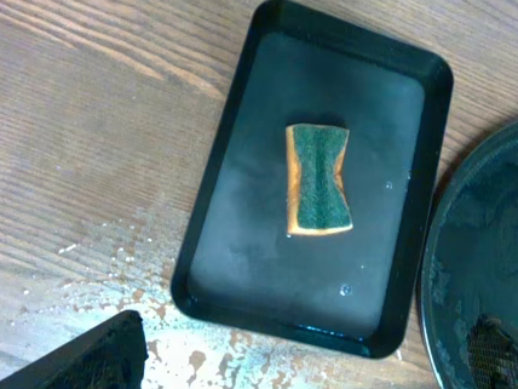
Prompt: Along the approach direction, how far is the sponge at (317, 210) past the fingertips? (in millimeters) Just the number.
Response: 213

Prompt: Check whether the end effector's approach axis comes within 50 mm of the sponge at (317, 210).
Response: nope

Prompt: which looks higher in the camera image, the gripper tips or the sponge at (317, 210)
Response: the sponge at (317, 210)

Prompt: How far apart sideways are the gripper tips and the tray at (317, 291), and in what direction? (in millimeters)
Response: 8 to the right

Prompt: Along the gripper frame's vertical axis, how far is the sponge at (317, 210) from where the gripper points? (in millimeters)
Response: 81 down

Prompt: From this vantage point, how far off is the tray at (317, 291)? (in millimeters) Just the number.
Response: 343

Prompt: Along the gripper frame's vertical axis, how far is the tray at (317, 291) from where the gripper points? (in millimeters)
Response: 154 down

